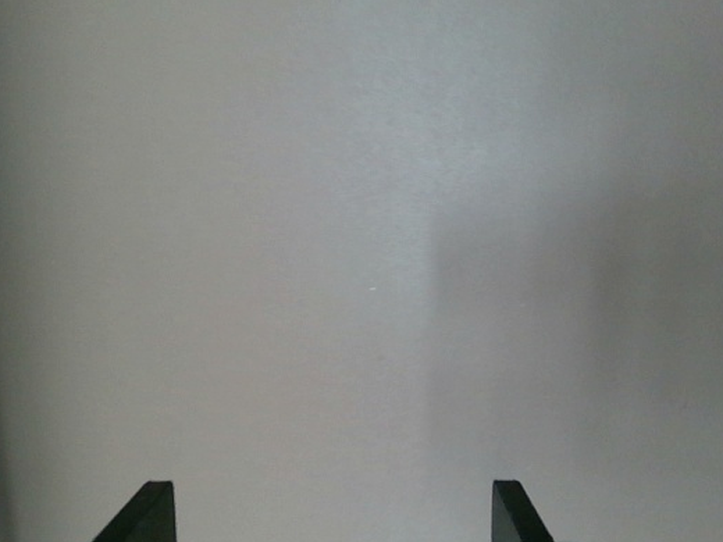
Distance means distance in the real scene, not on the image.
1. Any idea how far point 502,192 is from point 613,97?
7.6 cm
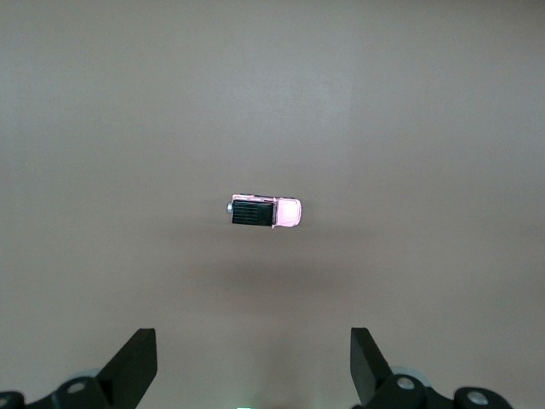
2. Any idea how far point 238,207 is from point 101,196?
27.1 cm
